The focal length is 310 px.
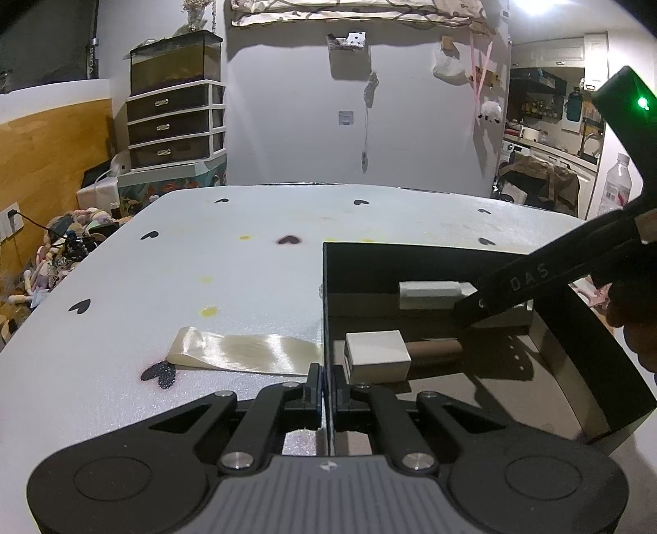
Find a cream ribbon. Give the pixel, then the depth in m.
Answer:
[245,352], 0.219 m

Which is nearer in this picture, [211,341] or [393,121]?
[211,341]

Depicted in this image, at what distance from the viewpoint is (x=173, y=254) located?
351mm

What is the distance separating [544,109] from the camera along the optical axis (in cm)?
213.2

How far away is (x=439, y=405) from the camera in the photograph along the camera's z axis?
8.0 cm

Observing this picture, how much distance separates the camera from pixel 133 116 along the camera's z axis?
76.6 centimetres

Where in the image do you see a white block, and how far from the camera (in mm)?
[378,354], 196 mm

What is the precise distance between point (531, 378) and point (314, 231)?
0.321m

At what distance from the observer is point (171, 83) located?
2.450 ft

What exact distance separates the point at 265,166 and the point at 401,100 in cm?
59.6

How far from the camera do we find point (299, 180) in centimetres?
115.9

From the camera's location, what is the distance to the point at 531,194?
1.047 metres

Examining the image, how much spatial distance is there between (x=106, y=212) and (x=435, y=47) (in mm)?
1357

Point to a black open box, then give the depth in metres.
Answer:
(452, 263), 0.232 metres

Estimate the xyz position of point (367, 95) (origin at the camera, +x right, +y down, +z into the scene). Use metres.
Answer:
(0.149, -0.770, 0.963)

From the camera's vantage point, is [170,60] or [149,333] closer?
[149,333]

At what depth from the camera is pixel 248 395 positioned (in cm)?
19.0

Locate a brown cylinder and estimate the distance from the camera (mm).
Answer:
[436,348], 205 mm

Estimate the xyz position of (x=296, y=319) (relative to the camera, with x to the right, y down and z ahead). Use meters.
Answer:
(-0.026, 0.016, 0.256)

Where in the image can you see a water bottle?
(614,189)

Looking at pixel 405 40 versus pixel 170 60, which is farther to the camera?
pixel 405 40

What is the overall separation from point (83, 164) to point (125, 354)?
1.149 meters
